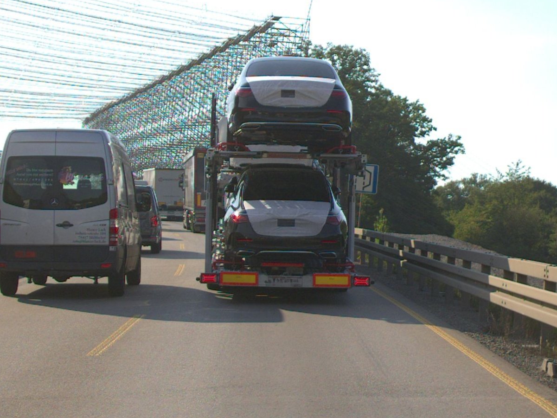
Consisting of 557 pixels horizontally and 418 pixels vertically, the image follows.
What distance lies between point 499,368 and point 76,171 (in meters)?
10.9

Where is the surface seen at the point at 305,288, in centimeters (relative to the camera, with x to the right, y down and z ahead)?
(39, 115, 2324)

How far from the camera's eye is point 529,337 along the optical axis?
1837 cm

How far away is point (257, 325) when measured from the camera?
19363mm

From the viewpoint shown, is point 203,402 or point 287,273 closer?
point 203,402

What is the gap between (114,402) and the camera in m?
12.0

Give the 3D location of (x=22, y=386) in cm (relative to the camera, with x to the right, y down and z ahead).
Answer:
(-208, 143, 1292)

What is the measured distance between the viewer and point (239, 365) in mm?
14608

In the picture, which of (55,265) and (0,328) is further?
(55,265)

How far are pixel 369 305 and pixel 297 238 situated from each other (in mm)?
1710

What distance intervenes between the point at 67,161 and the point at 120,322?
5156mm

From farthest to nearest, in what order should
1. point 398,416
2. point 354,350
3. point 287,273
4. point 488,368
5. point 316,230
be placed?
point 287,273 > point 316,230 > point 354,350 > point 488,368 > point 398,416

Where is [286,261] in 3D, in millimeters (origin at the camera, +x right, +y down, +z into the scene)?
(127, 824, 24878)

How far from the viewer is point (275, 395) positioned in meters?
12.4

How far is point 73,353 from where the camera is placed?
1573 cm

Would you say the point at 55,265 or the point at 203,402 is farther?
the point at 55,265

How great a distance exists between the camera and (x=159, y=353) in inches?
616

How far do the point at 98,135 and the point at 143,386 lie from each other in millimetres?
11687

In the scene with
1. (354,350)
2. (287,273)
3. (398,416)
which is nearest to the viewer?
(398,416)

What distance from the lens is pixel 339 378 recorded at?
44.6 ft

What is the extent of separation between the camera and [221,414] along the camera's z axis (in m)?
11.3

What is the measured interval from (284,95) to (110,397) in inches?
448

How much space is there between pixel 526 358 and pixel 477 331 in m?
3.45
